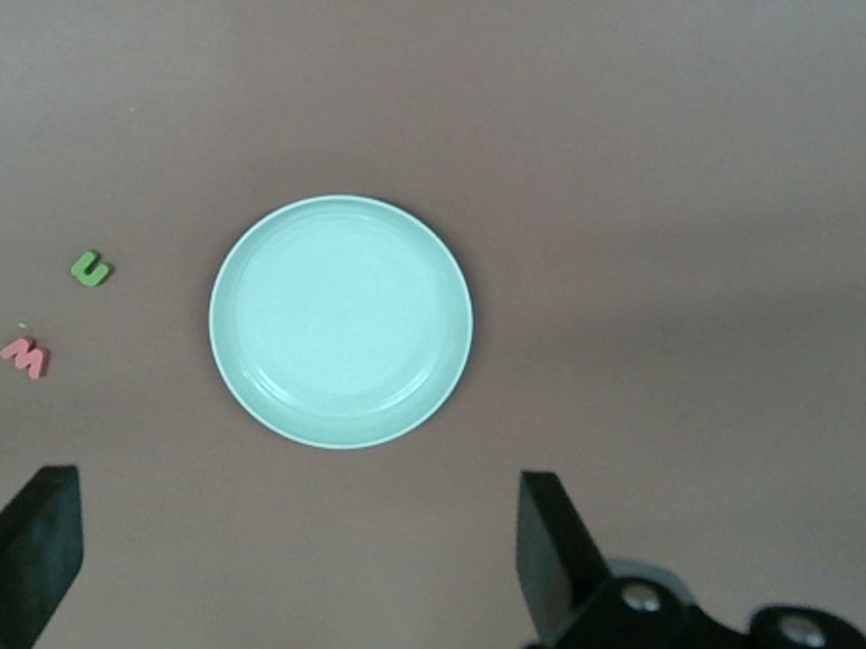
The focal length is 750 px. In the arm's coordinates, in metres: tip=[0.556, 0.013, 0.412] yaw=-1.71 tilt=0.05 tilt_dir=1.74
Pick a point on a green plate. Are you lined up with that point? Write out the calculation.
Green plate: pixel (341, 322)
Going straight down, the gripper lands at: (359, 226)
Error right in the image ≈ -0.014 m
Error up in the image ≈ -0.077 m
Image right, in the arm's axes = (cos(yaw), sin(yaw)) = (cos(-1.71), sin(-1.71)) = (-0.139, -0.990)
Image up, in the arm's axes = (-sin(yaw), cos(yaw)) = (0.990, -0.139)
Move = error right × image right + error up × image up = -0.014 × (-0.139, -0.990) + (-0.077) × (0.990, -0.139) = (-0.074, 0.025) m
Target = tip + move = (0.556, 0.013) + (-0.074, 0.025) = (0.482, 0.038) m
Distance to move = √((-0.074)² + 0.025²) = 0.078 m
Lined up (within 0.02 m)? 0.078 ≥ 0.02, so no
